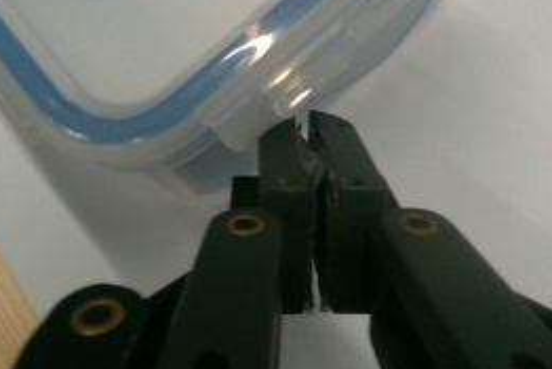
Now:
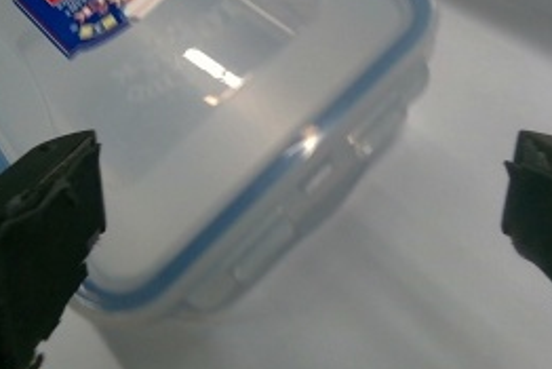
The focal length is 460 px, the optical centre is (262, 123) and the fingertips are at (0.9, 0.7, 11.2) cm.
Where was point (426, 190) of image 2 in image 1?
[468, 65]
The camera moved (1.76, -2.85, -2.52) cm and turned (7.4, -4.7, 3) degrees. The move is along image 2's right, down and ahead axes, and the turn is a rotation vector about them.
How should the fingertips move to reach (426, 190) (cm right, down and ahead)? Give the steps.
Same point in image 1: (468, 65)
Lens distortion: small
With the camera's turn undone = (468, 65) rotated by (-7.4, 4.7, -3) degrees = (511, 112)
Shift in x = 511 − 426 = 85 px
Pixels from centre = 511 − 262 = 249 px
Depth = (focal length × move right − pixels from centre × move ahead) ÷ shift = (460 × 1.76 − 249 × (-2.52)) ÷ 85 = (809.6 − (-627.48)) ÷ 85 = 1437.08 ÷ 85 = 16.9 cm
Right of the camera = (x − centre x) × depth ÷ focal length = (426 − 262) × 16.9 ÷ 460 = 6.0 cm
Down from the camera = (y − centre y) × depth ÷ focal length = (190 − 123) × 16.9 ÷ 460 = 2.5 cm
Offset = (right, down, depth) − fingertips = (6.0, 2.5, 16.9) − (0.9, 0.7, 11.2) = (5.1, 1.8, 5.7) cm
If I closed now, would that point be between the fingertips? no
